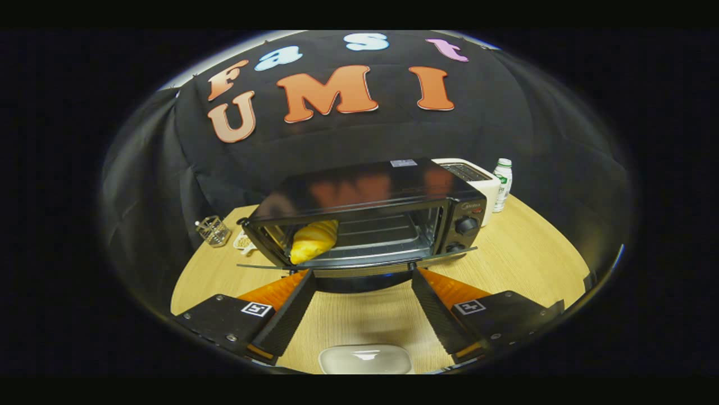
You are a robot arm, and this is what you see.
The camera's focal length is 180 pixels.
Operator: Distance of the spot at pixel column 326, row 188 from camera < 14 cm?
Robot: nope
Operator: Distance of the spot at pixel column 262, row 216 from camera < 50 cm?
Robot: yep
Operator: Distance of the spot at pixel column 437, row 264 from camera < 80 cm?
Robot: yep
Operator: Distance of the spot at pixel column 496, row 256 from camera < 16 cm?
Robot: nope
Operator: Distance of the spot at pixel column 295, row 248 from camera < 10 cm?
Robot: nope
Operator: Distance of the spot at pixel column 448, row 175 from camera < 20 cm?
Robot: nope
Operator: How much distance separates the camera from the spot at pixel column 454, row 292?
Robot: about 9.8 cm
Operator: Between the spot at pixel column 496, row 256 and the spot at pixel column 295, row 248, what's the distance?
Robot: about 42.9 cm
